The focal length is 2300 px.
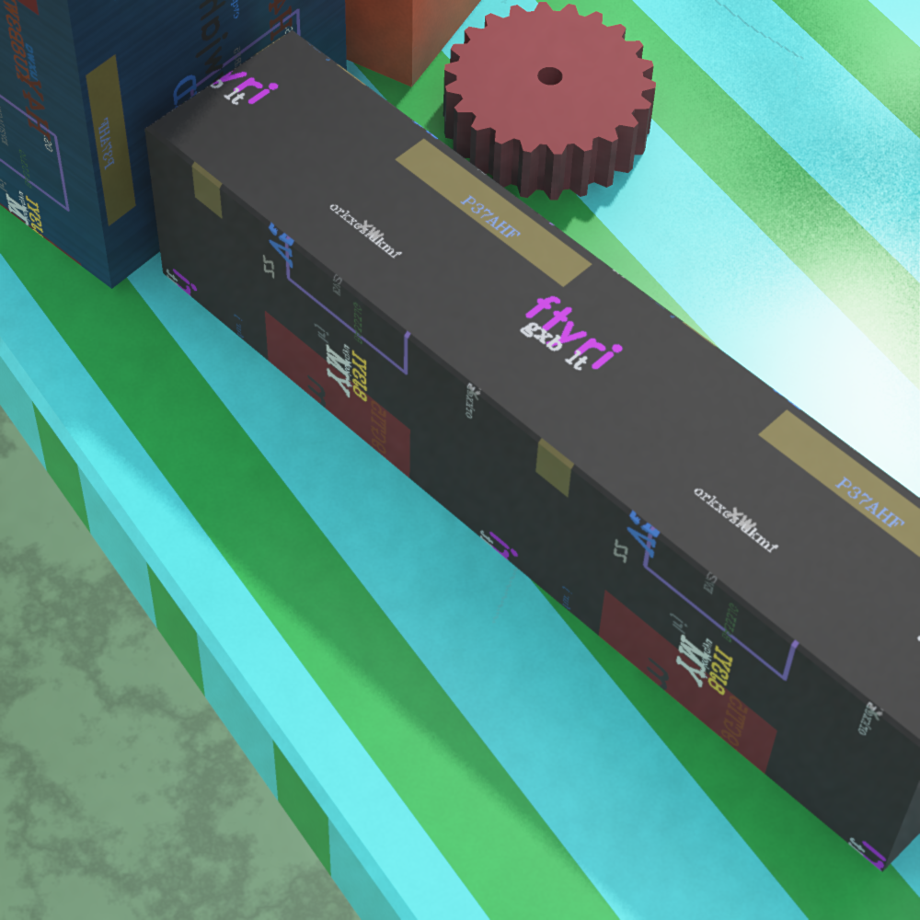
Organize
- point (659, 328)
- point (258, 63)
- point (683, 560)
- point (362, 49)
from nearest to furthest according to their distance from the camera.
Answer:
point (683, 560) < point (659, 328) < point (258, 63) < point (362, 49)

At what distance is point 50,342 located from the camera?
0.49 meters

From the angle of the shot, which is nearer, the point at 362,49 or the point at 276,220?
the point at 276,220

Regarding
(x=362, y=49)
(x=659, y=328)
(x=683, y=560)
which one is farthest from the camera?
(x=362, y=49)

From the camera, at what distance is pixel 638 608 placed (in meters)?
0.43

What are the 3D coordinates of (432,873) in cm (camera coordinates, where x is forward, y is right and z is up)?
(42.0, -0.5, -7.6)

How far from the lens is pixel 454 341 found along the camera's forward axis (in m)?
0.43

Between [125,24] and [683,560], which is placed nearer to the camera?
[683,560]

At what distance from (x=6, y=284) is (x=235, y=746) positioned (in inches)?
38.51

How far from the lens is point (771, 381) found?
1.601ft

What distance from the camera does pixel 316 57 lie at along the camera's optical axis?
47.5 cm

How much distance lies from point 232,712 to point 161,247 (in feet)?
0.34

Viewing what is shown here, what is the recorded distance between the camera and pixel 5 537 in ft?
5.04

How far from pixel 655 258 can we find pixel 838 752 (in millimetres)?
141

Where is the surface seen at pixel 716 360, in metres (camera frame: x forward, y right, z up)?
(0.431, 0.048, 0.019)

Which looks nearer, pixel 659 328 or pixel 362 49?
pixel 659 328

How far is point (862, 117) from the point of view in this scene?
1.751 feet

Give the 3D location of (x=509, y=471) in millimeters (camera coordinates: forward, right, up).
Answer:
(436, 9, -2)

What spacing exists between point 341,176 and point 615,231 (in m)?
0.08

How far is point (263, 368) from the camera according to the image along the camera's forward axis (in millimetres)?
487

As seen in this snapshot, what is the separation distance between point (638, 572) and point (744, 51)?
17.4 centimetres

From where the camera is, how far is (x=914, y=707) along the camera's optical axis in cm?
38.9

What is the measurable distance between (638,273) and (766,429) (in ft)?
0.30
